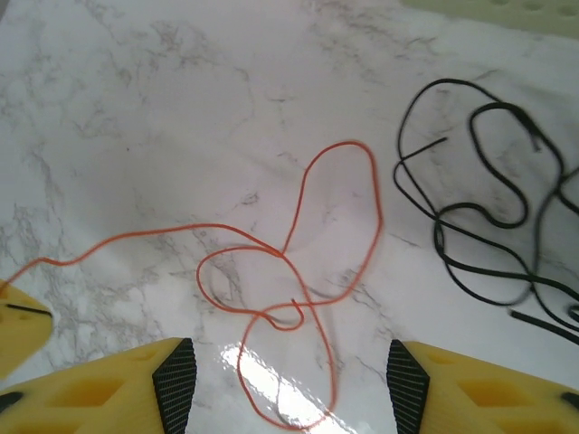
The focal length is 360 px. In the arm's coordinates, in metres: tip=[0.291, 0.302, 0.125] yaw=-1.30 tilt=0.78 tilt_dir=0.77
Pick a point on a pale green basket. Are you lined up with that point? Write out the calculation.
Pale green basket: pixel (555, 17)
Spot straight below the gripper: (381, 325)
Gap right in the picture ≈ 0.092 m
Gap up in the picture ≈ 0.143 m
Picture right, in the arm's axes = (cos(yaw), sin(yaw)) = (cos(-1.30), sin(-1.30)) = (0.267, -0.964)
Picture up, in the arm's axes = (-sin(yaw), cos(yaw)) = (0.964, 0.267)
Move = gap right × picture right + gap up × picture up = 0.092 × (0.267, -0.964) + 0.143 × (0.964, 0.267) = (0.162, -0.051) m
Target = tip + move = (0.291, 0.302) + (0.162, -0.051) = (0.453, 0.251) m
Length of the move = √(0.162² + (-0.051)²) = 0.170 m
Lined up (within 0.02 m)? 0.170 ≥ 0.02, so no
